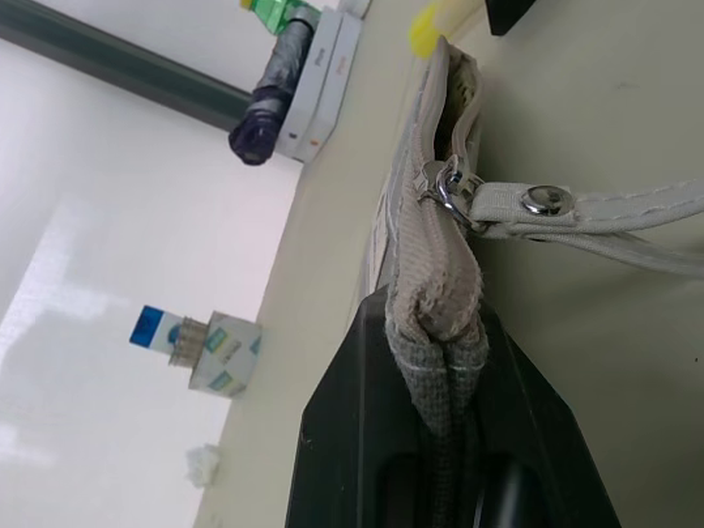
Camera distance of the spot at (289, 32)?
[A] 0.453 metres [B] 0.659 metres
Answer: B
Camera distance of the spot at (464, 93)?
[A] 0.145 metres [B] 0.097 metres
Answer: A
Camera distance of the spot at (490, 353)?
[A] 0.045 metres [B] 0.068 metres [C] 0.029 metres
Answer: B
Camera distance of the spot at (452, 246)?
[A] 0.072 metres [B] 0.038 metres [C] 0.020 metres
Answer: A
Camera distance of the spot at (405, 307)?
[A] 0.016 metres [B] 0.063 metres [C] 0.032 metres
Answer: B
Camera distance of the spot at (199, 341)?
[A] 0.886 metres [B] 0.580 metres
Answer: B
